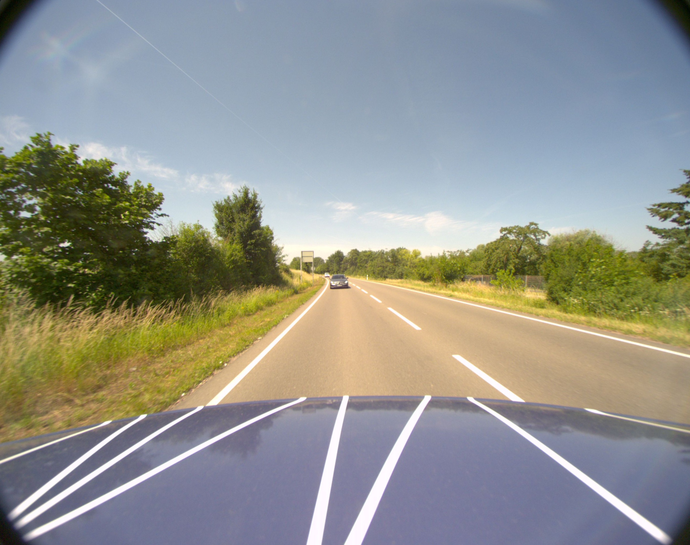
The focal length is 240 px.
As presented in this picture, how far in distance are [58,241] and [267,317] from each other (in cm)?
598

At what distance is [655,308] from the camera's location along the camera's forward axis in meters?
7.02

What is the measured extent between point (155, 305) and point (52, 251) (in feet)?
8.51

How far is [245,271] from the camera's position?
644 inches

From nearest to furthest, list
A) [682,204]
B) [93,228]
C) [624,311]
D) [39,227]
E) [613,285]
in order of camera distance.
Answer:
[39,227] → [93,228] → [624,311] → [613,285] → [682,204]

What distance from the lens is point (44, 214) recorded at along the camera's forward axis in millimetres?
5576

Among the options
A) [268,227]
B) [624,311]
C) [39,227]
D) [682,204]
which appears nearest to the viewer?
[39,227]

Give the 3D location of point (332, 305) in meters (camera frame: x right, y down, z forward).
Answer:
(-0.74, 1.57, 12.53)

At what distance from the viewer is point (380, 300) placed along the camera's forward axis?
13666 mm

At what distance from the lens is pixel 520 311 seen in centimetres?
910

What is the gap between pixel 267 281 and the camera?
64.2 ft

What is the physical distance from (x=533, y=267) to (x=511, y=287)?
714 inches

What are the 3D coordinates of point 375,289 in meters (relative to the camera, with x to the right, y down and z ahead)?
(2.73, 1.32, 22.48)

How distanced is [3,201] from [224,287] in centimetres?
888

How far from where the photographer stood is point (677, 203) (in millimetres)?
26212

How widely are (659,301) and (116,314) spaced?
1517 centimetres

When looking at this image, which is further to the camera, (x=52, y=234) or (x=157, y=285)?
(x=157, y=285)

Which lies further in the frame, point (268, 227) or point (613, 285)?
point (268, 227)

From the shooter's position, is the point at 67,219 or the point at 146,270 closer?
the point at 67,219

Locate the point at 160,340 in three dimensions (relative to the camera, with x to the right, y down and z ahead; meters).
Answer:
(-4.04, 1.42, 5.26)

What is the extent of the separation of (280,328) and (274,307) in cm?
574

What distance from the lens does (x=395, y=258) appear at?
227 ft

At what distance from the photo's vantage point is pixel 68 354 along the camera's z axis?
4.12 meters
